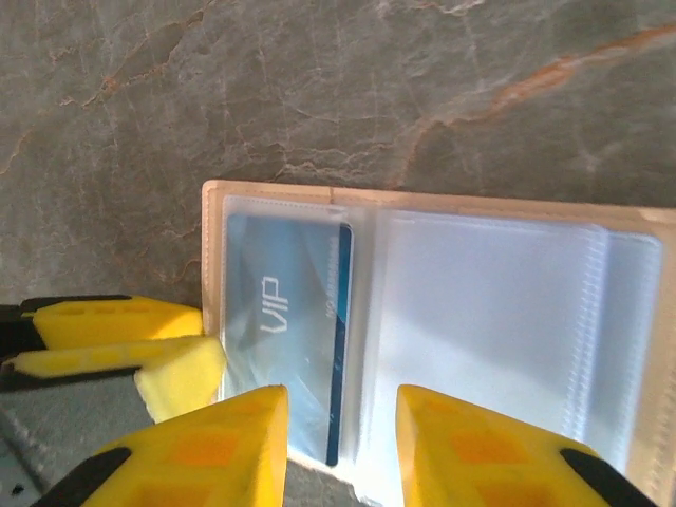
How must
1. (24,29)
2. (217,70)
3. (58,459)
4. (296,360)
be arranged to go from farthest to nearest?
1. (24,29)
2. (217,70)
3. (296,360)
4. (58,459)

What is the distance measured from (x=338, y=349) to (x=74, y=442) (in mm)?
81

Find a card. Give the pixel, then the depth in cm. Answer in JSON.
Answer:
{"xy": [286, 338], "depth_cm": 14.8}

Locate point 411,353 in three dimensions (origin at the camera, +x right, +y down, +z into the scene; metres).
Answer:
(0.021, 0.031, 0.125)

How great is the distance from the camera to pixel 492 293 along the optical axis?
0.366 ft

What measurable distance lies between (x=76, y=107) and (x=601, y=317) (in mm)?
259

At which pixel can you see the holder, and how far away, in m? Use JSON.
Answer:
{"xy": [475, 206], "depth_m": 0.119}

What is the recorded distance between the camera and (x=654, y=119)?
0.098 metres

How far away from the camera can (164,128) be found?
0.614 ft

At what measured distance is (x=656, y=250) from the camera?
0.094 metres

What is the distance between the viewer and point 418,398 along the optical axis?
3.23 inches

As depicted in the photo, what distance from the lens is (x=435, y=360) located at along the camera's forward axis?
12.1 cm

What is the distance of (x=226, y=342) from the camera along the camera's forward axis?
0.539 ft

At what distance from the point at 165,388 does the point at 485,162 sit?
4.72 inches

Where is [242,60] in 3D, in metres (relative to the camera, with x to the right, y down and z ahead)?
(-0.039, -0.074, 0.161)

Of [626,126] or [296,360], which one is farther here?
[296,360]

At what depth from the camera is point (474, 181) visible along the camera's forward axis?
0.393 feet

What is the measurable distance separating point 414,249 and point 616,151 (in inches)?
2.23

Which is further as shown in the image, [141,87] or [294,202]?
[141,87]
